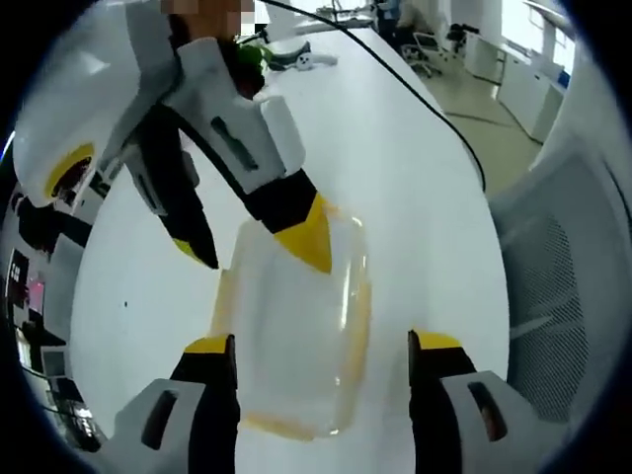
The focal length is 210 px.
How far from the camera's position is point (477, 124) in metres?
1.301

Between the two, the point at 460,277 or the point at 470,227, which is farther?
the point at 470,227

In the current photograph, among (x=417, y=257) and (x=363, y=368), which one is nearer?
(x=363, y=368)

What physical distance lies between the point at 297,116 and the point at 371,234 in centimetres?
29.7

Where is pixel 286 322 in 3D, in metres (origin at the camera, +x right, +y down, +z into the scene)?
(-0.036, 0.087, 0.202)

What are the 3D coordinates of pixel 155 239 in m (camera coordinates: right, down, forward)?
(-0.310, 0.003, 0.302)

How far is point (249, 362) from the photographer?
0.188 m

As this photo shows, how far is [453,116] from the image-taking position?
4.520ft

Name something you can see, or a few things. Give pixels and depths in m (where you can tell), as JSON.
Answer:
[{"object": "black cable", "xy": [434, 109]}, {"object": "white round-edged worktop", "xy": [415, 178], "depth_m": 0.250}]

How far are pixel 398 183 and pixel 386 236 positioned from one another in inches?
3.12

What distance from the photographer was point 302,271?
224 millimetres

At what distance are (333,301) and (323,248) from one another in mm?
117

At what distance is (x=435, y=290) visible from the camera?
187mm

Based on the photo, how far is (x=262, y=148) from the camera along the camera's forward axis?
6.5cm

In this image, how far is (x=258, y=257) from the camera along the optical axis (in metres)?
0.243

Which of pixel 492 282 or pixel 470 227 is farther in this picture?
pixel 470 227

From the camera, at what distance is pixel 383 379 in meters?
0.159

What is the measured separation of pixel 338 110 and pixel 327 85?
147 millimetres
